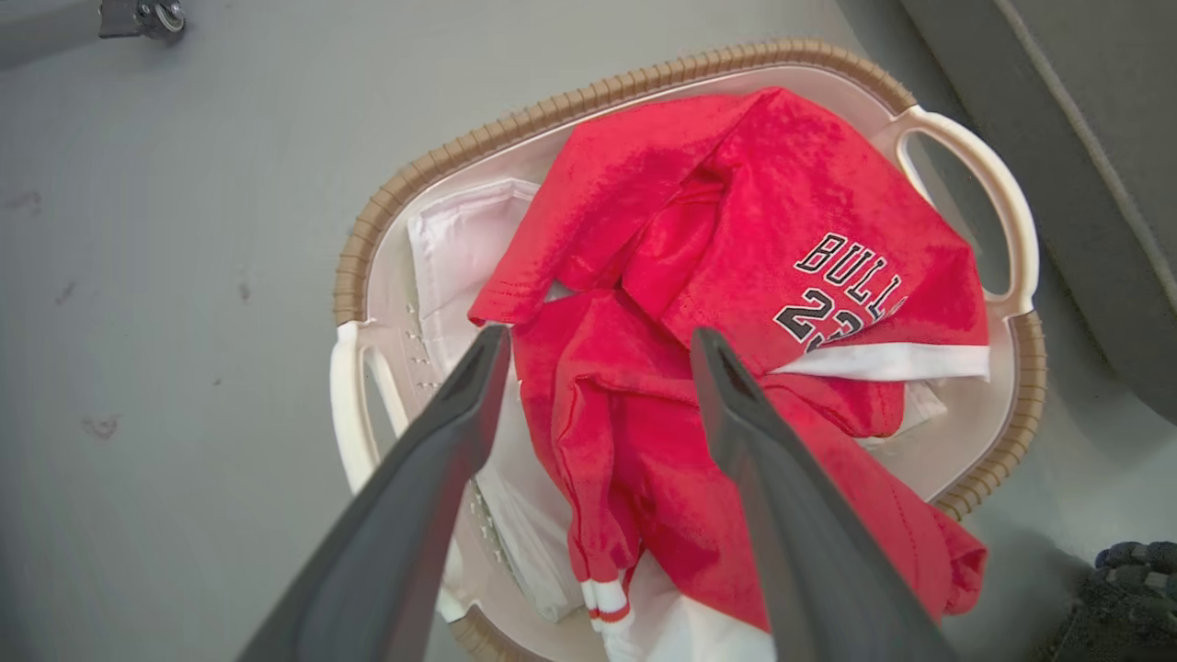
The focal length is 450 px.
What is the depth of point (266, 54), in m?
0.350
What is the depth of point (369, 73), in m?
0.357
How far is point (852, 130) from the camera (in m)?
0.230
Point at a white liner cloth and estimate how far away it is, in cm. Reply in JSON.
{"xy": [461, 249], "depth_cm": 21.7}
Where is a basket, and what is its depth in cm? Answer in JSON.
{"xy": [569, 100], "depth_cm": 19.9}
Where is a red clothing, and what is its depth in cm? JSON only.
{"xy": [736, 201], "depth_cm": 23.1}
